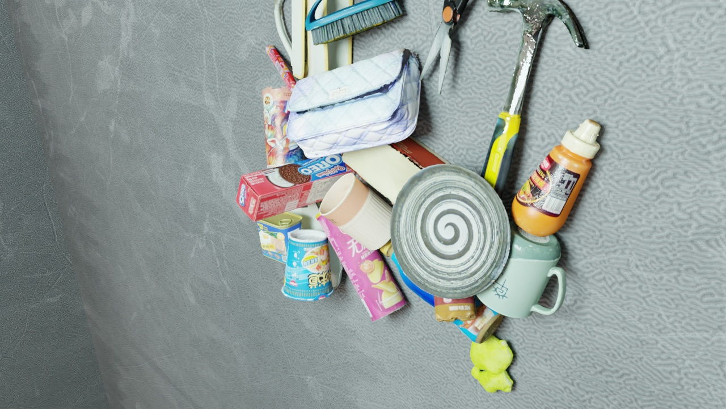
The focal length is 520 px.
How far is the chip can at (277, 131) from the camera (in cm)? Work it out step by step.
Opposite edges: (280, 87), (286, 164)
Real size parallel to the image plane ~ 13.9 cm
Size in the image = sqrt((286 - 280)**2 + (164 - 87)**2) = 77 px
Distance from the camera = focal length * real size / size in the image = 520 * 13.9 / 77 = 93.9 cm
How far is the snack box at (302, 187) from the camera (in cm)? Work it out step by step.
Opposite edges: (236, 202), (350, 167)
Real size parallel to the image plane ~ 19.6 cm
Size in the image = sqrt((350 - 236)**2 + (202 - 167)**2) = 119 px
Distance from the camera = focal length * real size / size in the image = 520 * 19.6 / 119 = 85.6 cm
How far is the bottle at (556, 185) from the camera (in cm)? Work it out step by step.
Opposite edges: (590, 119), (532, 235)
Real size parallel to the image plane ~ 15.5 cm
Size in the image = sqrt((590 - 532)**2 + (235 - 119)**2) = 130 px
Distance from the camera = focal length * real size / size in the image = 520 * 15.5 / 130 = 62.0 cm
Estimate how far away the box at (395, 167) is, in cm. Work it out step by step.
Opposite edges: (342, 155), (447, 162)
Real size parallel to the image plane ~ 16.1 cm
Size in the image = sqrt((447 - 342)**2 + (162 - 155)**2) = 105 px
Distance from the camera = focal length * real size / size in the image = 520 * 16.1 / 105 = 79.7 cm
